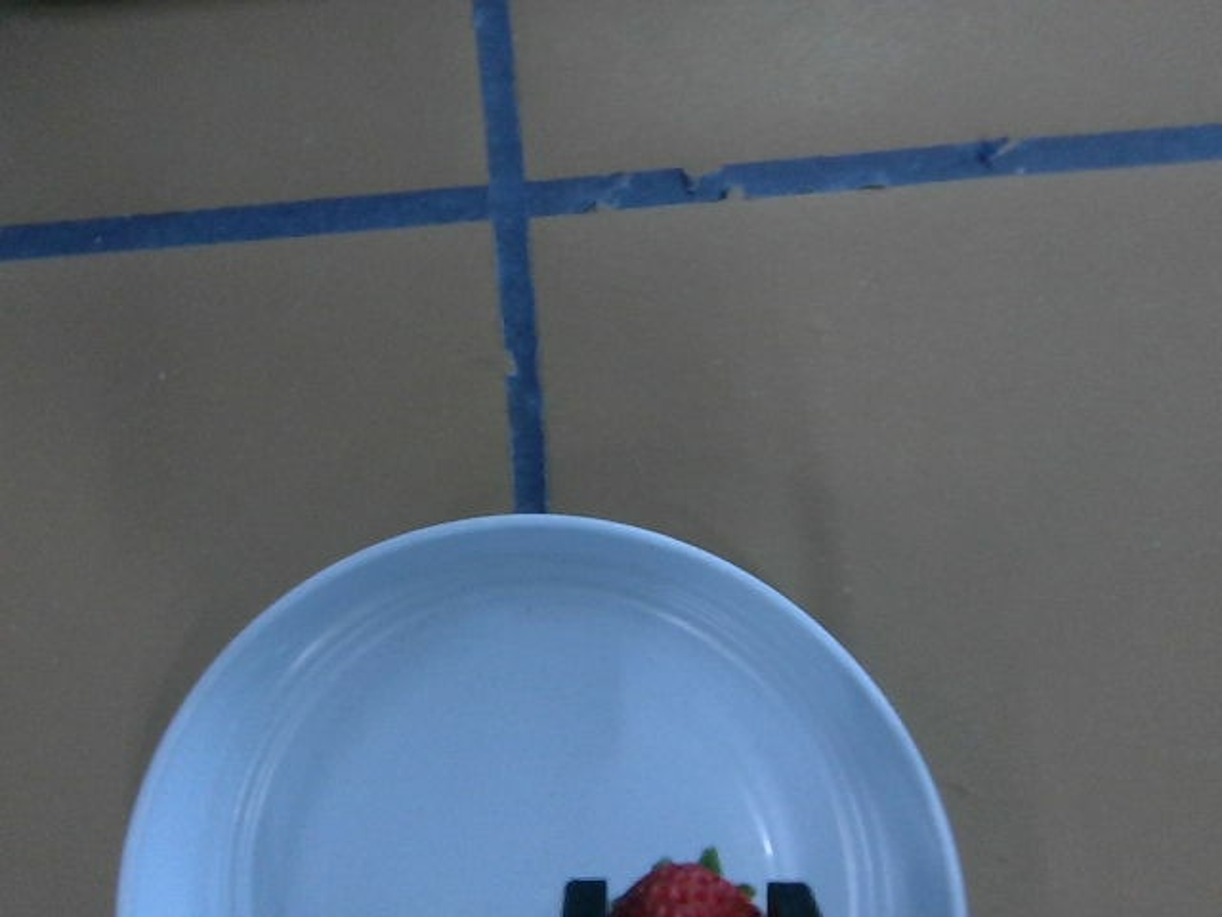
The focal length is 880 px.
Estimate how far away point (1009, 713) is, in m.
0.232
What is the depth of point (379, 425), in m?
0.238
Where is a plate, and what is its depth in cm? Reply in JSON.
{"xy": [499, 707], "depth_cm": 23.2}
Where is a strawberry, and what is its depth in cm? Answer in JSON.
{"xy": [676, 889], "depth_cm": 16.4}
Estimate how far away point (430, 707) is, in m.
0.232
